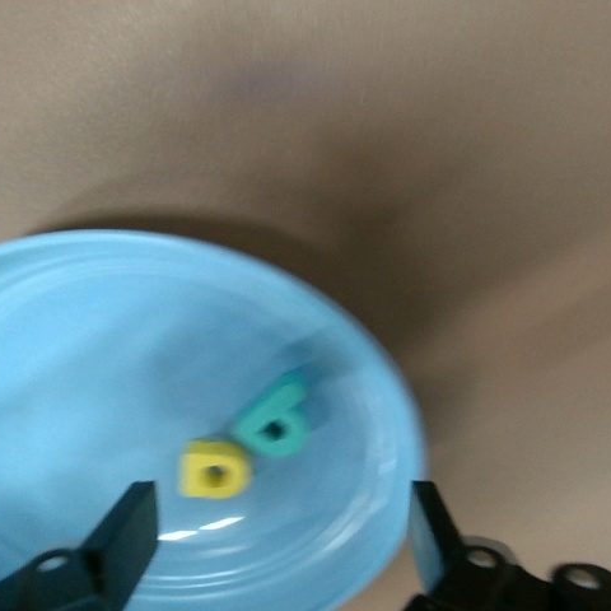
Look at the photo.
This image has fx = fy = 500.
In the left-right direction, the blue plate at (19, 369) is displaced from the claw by 10 centimeters to the left.
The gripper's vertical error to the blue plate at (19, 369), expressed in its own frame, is 4 centimeters up.
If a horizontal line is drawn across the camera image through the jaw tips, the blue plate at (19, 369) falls above it.
